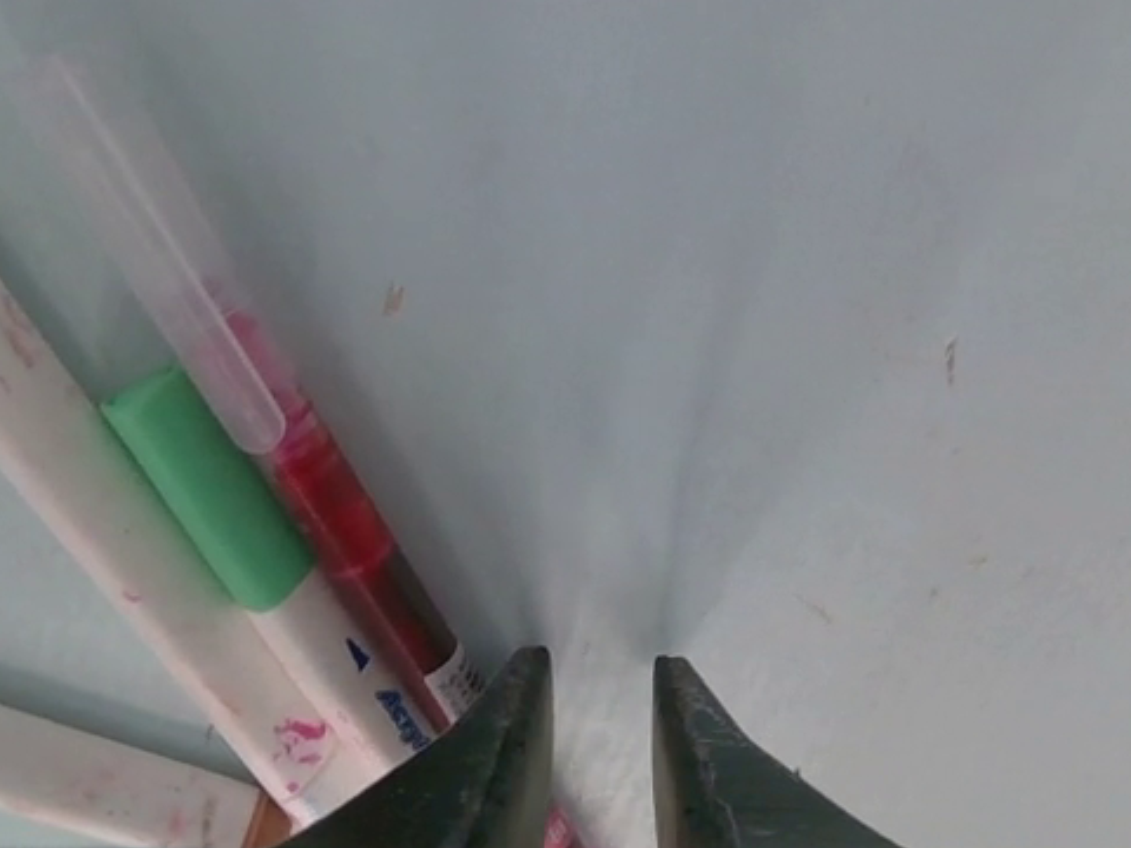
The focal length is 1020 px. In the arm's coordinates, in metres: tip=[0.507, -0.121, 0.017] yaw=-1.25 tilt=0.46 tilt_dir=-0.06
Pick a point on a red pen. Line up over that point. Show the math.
Red pen: pixel (104, 137)
Where the gripper would land: (592, 663)
Error right in the image ≈ -0.054 m
Error up in the image ≈ 0.074 m
Image right, in the arm's axes = (cos(yaw), sin(yaw)) = (cos(-1.25), sin(-1.25)) = (0.315, -0.949)
Image up, in the arm's axes = (-sin(yaw), cos(yaw)) = (0.949, 0.315)
Move = error right * image right + error up * image up = -0.054 * (0.315, -0.949) + 0.074 * (0.949, 0.315) = (0.053, 0.075) m
New position = tip + move = (0.507, -0.121) + (0.053, 0.075) = (0.560, -0.046) m
Length of the move = sqrt(0.053^2 + 0.075^2) = 0.092 m
Lined up before the move (within 0.02 m)? 0.092 >= 0.02, so no
